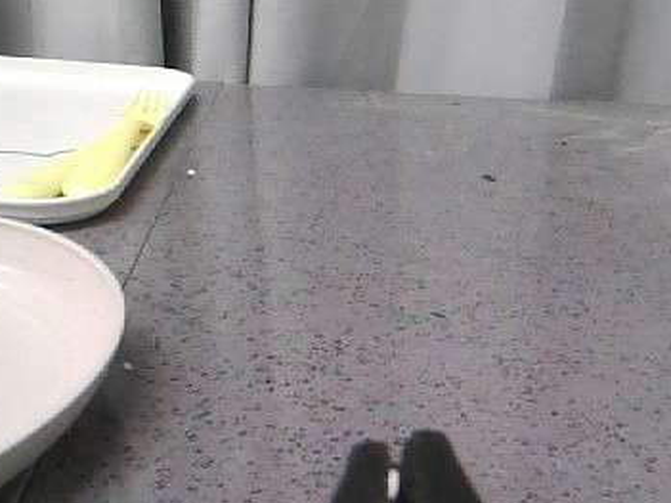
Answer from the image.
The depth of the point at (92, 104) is 0.609m.
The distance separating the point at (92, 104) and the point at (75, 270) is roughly 0.297m.
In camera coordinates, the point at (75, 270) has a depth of 0.336m.
